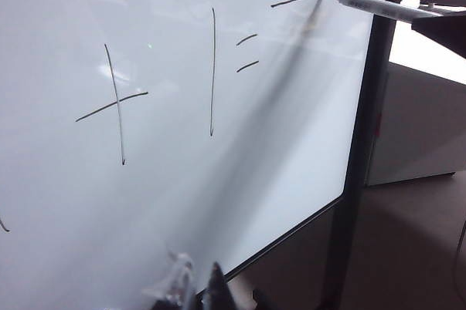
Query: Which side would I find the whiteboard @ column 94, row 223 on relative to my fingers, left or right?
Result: left
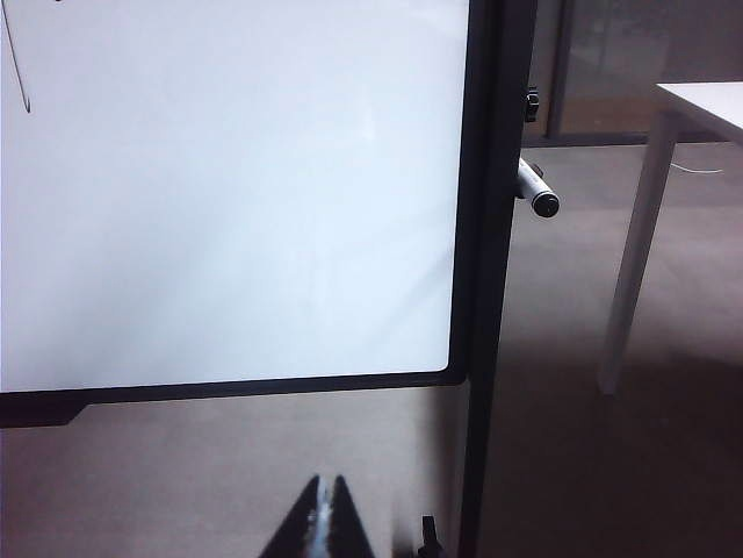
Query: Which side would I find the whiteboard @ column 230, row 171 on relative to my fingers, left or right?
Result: left
